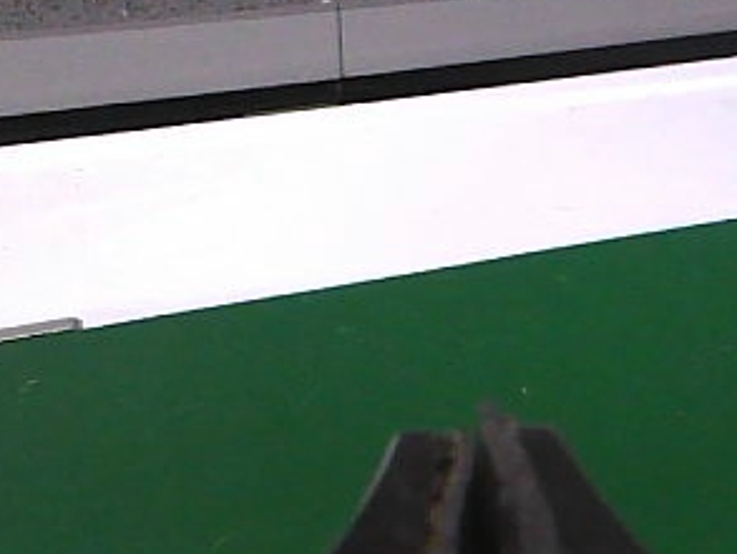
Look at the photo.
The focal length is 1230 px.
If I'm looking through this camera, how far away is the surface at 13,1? 51.0 centimeters
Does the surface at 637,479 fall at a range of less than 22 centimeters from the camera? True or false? false
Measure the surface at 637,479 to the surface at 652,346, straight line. 4.9 centimeters
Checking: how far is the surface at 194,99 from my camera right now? 57.0 centimeters
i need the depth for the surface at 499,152 54.4 centimeters
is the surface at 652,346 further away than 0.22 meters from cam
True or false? true
